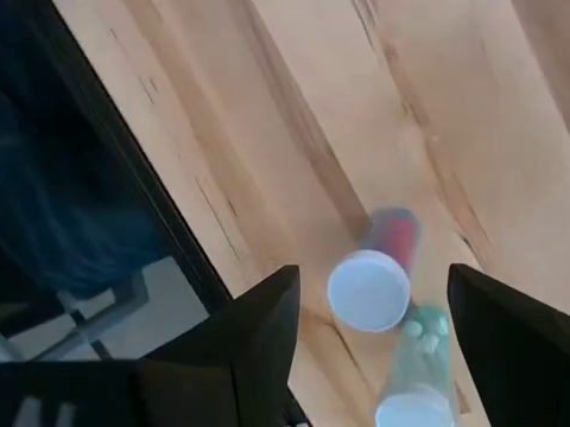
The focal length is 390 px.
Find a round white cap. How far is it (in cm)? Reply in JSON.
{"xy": [367, 284], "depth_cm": 12.4}
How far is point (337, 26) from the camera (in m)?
0.157
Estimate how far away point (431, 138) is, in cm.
15.6
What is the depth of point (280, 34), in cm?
16.5
